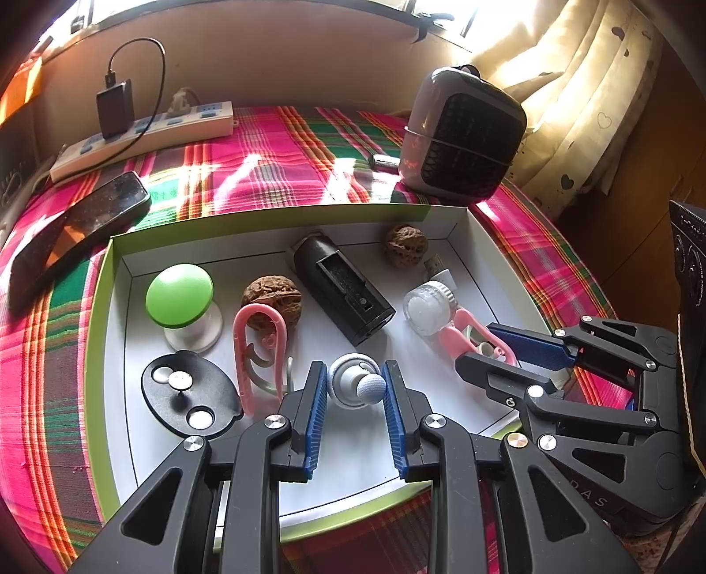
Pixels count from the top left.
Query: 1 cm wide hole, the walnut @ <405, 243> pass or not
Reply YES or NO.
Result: NO.
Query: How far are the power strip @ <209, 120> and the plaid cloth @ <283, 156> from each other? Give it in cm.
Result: About 10.5 cm.
